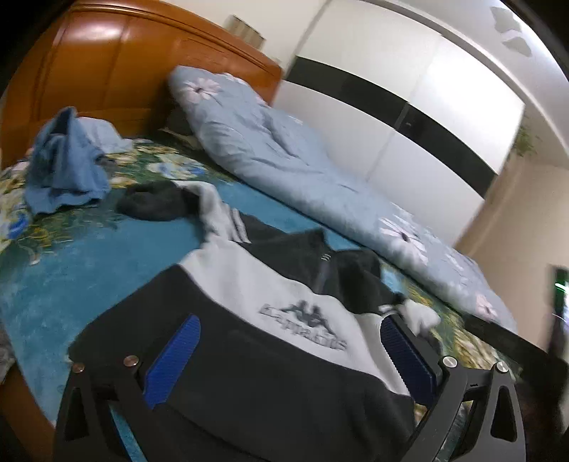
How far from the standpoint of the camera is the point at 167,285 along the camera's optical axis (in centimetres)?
24.1

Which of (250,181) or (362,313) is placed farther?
(250,181)

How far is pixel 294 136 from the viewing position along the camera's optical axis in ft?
3.377

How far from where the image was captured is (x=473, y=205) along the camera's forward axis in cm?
138.0

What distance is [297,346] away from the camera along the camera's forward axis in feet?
0.851

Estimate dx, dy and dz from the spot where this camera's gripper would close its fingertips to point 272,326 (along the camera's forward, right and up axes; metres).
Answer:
(0.143, -0.021, -0.063)

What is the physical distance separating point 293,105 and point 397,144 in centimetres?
93.3

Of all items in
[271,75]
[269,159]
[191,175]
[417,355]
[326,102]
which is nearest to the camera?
[417,355]

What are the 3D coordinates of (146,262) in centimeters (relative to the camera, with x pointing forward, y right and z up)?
(27.0, -20.6, -1.7)

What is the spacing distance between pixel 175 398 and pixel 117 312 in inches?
4.51

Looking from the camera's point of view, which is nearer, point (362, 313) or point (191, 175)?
point (362, 313)

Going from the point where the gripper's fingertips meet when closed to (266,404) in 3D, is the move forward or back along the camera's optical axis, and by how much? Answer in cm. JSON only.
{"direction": "forward", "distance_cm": 4.9}

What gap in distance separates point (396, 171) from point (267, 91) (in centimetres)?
118.3

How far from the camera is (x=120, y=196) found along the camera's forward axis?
1.154ft

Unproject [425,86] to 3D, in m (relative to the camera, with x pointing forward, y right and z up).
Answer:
(1.137, 1.123, 1.349)

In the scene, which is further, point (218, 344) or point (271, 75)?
point (271, 75)

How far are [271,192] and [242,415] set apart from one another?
57.8cm

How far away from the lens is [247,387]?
0.189 meters

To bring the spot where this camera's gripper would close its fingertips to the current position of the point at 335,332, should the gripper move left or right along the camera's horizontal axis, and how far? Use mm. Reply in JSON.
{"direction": "right", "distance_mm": 71}

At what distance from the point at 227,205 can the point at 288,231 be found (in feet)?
0.527

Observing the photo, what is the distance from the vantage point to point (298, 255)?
16.43 inches

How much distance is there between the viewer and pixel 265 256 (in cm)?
38.4

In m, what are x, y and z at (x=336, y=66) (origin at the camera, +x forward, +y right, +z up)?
(1.328, 0.404, 1.556)

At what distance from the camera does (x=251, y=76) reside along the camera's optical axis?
1031 millimetres

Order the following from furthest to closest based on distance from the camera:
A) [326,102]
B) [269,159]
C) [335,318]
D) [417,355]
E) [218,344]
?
[326,102], [269,159], [335,318], [218,344], [417,355]

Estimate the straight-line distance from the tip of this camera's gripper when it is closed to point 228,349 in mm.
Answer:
131

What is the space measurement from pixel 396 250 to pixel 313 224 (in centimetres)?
26.1
